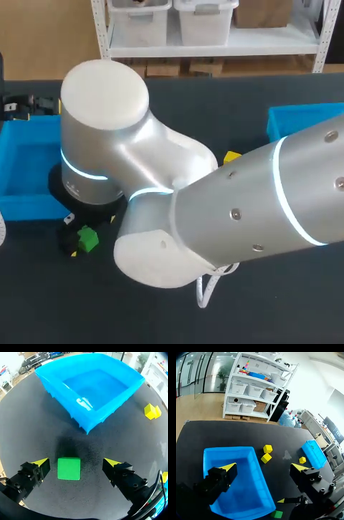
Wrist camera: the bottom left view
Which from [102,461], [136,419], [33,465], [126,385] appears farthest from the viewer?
[126,385]

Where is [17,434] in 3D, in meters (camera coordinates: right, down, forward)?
(-0.152, -0.001, 0.119)

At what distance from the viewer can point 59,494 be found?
9.9 cm

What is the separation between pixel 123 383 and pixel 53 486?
12.65 inches

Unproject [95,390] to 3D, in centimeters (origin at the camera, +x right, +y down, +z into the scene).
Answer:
(2.9, -10.7, 15.0)

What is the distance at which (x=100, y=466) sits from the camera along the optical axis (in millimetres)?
115

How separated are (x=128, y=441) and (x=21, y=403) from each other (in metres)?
0.283

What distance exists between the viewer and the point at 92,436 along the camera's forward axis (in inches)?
4.93

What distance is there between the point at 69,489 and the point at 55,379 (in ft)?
0.549

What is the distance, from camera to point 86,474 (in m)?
0.111

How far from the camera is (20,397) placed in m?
0.142

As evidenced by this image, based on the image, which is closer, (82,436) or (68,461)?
(68,461)

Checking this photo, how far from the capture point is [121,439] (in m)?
0.126

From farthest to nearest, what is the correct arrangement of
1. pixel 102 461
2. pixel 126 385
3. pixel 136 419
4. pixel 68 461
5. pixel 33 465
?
1. pixel 126 385
2. pixel 136 419
3. pixel 102 461
4. pixel 68 461
5. pixel 33 465

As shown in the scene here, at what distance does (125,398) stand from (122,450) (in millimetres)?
91

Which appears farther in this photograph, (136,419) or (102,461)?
(136,419)

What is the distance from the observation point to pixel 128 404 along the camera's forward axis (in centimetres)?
14.6

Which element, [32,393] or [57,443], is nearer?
[57,443]

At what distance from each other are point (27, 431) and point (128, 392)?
18.9 centimetres

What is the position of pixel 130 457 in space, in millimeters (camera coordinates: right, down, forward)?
(91, 41, 119)

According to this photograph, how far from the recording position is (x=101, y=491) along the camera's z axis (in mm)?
104

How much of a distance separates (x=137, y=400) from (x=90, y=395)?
14.2 centimetres

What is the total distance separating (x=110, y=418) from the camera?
0.135 m
